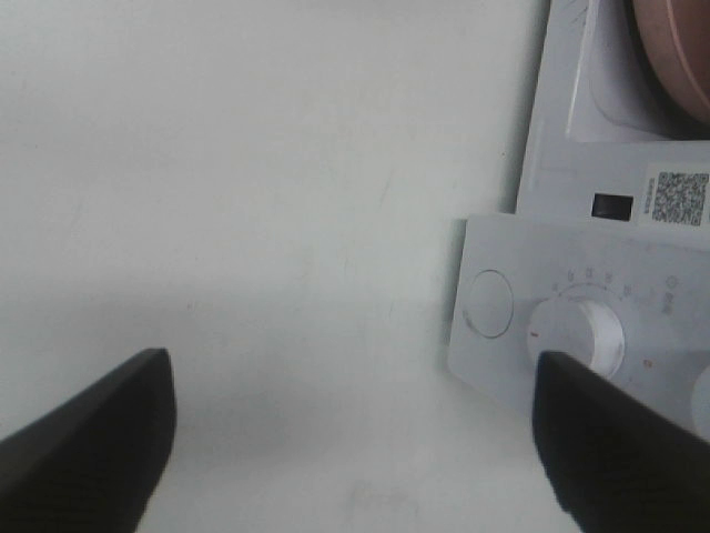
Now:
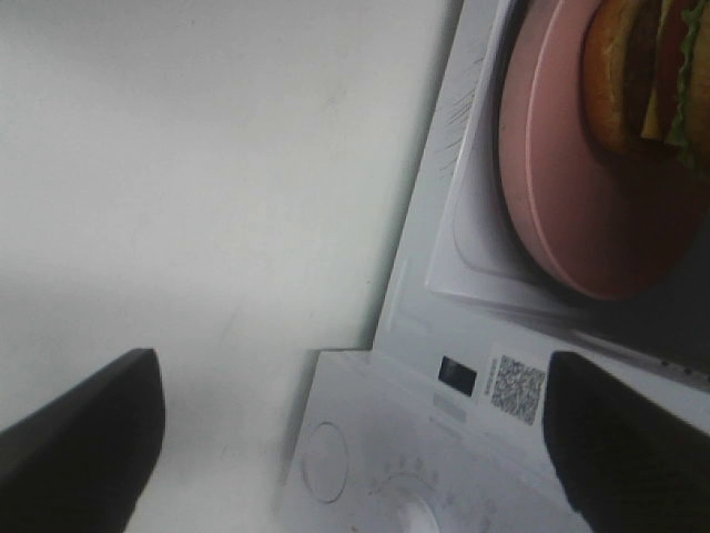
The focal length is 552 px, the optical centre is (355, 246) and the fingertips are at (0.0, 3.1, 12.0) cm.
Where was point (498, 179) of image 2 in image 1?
[632, 18]
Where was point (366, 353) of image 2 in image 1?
[512, 214]
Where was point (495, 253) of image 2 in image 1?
[630, 103]
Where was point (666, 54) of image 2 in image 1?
out of view
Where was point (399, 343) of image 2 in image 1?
[545, 197]
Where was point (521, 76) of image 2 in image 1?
out of view
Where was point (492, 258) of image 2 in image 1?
[627, 109]
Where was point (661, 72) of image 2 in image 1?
out of view
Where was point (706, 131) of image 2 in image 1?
out of view
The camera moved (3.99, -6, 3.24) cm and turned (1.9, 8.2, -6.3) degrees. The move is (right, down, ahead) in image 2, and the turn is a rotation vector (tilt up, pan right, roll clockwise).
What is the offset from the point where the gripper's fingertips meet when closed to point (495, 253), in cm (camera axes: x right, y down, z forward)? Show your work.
In image 1: (630, 103)
Lens distortion: small
Without the rotation = (630, 103) rotated by (-1.9, -8.2, 6.3) degrees = (548, 155)
Disparity in y = 155 - 253 = -98 px
Pixels from centre = 155 - 246 = -91 px
Depth = (focal length * move down - pixels from centre * move ahead) / disparity = (552 * (-6) - (-91) * 3.24) / (-98) = (-3312 - (-294.84)) / (-98) = -3017.16 / (-98) = 30.8 cm
Right of the camera = (x - centre x) * depth / focal length = (495 - 355) * 30.8 / 552 = 7.8 cm
Down from the camera = (y - centre y) * depth / focal length = (253 - 246) * 30.8 / 552 = 0.4 cm
From the fingertips = (right, down, depth) - fingertips = (7.8, 0.4, 30.8) - (0.0, 3.1, 12.0) = (7.8, -2.7, 18.8) cm
If I closed now, would that point be between the fingertips? no
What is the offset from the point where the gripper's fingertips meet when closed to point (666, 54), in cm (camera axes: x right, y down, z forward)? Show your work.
In image 1: out of view, so can't triangulate
Estimated depth ~ 27.4 cm
Right of the camera ~ 15.2 cm
Down from the camera ~ -9.3 cm
From the fingertips = (right, down, depth) - fingertips = (15.2, -9.3, 27.4) - (0.0, 3.1, 12.0) = (15.2, -12.4, 15.4) cm
If I closed now, would that point be between the fingertips? no
